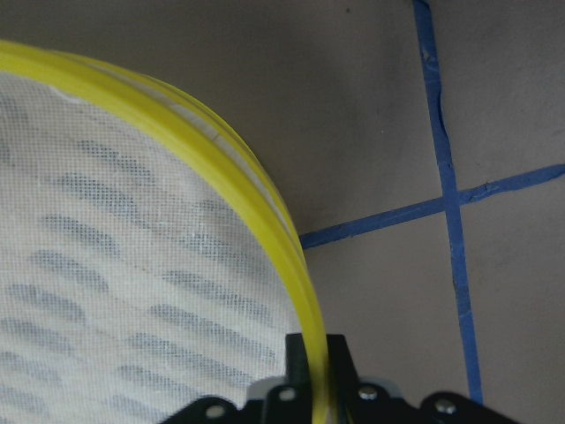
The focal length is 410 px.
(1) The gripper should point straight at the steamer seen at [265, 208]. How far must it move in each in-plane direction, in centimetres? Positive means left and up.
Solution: 1.7, 6.3
